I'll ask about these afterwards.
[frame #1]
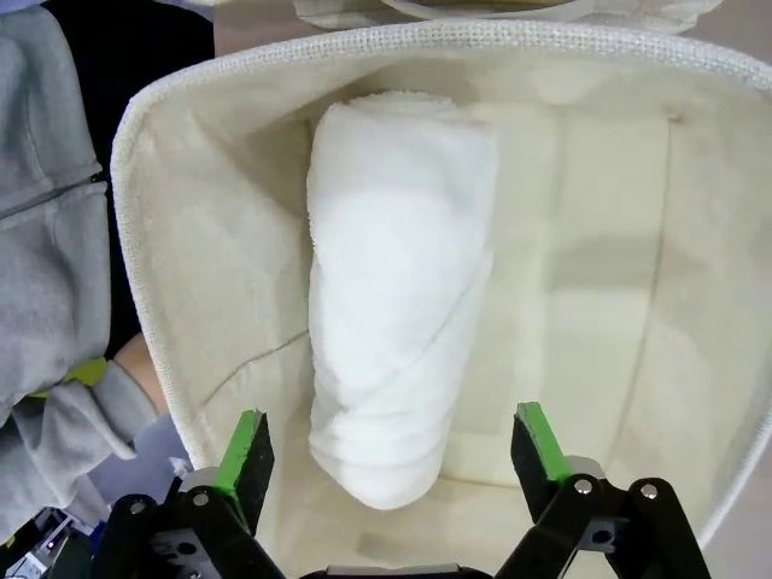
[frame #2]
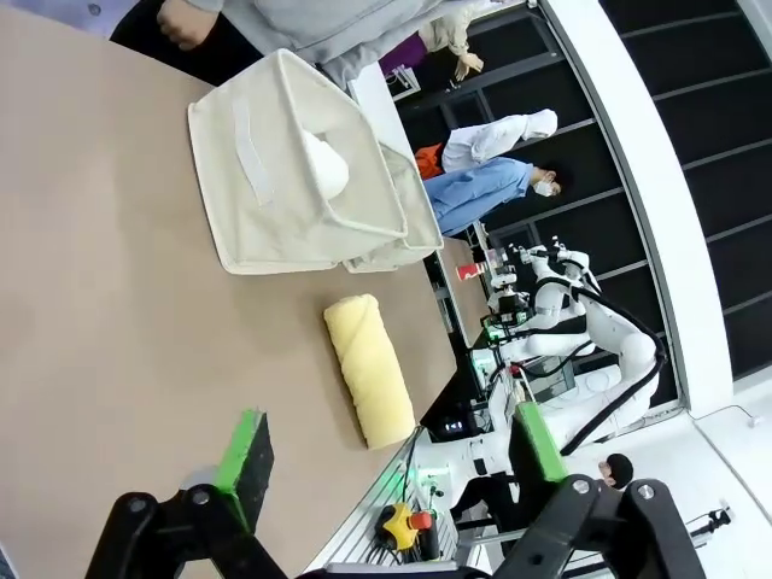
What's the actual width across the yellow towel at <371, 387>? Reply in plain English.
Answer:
Probably around 78 mm.
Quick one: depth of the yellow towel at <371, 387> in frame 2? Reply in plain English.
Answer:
The yellow towel at <371, 387> in frame 2 sits about 583 mm away.
